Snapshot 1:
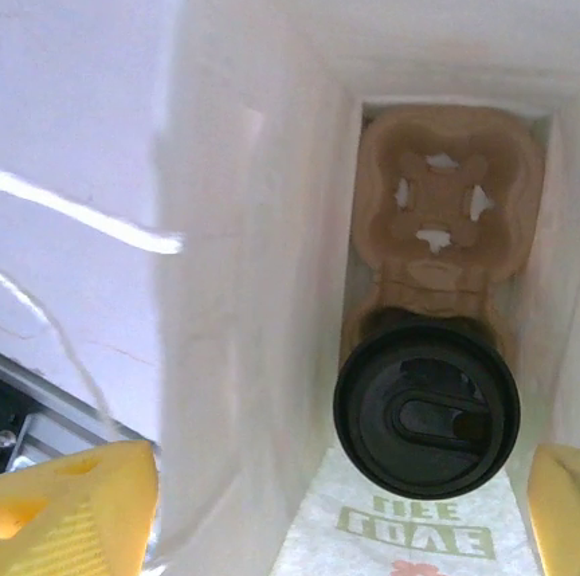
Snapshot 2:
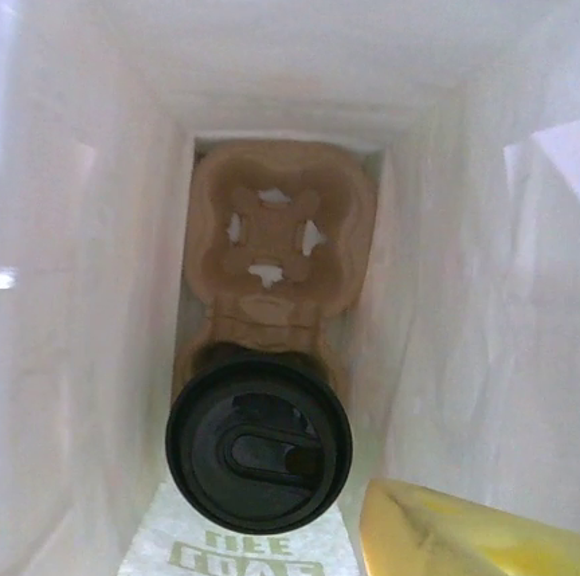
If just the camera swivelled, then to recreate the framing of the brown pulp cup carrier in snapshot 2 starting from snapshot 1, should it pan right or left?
right

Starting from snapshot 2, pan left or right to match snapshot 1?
left

